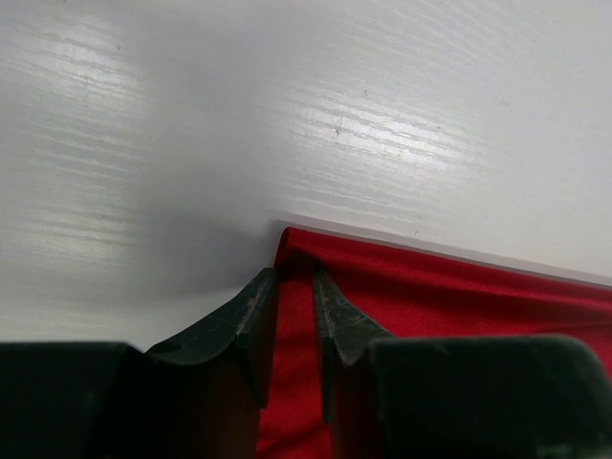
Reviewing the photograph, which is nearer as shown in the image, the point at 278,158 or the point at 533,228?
the point at 278,158

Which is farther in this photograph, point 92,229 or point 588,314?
point 588,314

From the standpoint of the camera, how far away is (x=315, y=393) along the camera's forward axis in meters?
0.179

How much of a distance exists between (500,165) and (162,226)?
14.2 centimetres

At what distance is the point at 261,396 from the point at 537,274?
161 millimetres

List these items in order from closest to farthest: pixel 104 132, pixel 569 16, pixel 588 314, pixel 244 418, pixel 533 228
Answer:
1. pixel 244 418
2. pixel 104 132
3. pixel 569 16
4. pixel 533 228
5. pixel 588 314

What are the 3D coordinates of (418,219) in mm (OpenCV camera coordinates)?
(47, -7, 161)

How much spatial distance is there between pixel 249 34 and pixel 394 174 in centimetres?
7.3

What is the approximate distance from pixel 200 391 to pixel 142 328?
101mm

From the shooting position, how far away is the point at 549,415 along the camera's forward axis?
0.030 m

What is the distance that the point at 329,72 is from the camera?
0.416 ft

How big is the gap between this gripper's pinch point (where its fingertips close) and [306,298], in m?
0.013

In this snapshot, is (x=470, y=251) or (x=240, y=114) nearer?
(x=240, y=114)

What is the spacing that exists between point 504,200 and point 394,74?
0.267 ft

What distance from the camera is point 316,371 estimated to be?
175 millimetres

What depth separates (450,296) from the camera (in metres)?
0.175

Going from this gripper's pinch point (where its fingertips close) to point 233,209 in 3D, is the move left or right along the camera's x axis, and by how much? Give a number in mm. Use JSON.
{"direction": "left", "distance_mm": 21}

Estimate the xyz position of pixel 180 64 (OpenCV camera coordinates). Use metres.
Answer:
(-0.039, -0.052, 0.113)

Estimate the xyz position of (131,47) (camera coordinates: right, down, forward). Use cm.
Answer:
(-5.2, -5.5, 10.8)

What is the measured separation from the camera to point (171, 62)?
112 mm

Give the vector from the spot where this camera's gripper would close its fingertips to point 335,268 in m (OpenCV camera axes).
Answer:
(0.017, -0.003, 0.003)

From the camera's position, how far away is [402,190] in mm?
154

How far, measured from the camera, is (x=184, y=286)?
14.3 cm

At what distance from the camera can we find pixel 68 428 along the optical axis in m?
0.031

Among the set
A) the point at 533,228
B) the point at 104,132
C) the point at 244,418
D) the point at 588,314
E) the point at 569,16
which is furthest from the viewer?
the point at 588,314

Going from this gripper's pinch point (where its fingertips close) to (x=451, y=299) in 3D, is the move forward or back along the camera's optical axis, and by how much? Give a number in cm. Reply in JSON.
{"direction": "forward", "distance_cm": 2.7}

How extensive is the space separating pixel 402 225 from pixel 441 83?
0.057 m
